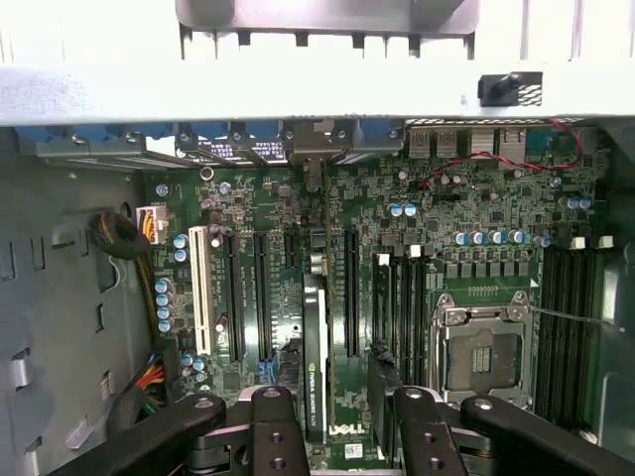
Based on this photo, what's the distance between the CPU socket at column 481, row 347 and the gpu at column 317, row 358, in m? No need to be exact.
approximately 0.15m
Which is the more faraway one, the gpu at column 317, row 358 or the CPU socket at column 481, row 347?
the CPU socket
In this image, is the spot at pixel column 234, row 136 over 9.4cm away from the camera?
yes
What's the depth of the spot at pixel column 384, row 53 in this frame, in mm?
approximately 274mm
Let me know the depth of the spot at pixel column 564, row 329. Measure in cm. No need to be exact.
approximately 28cm
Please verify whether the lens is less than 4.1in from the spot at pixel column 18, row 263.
no
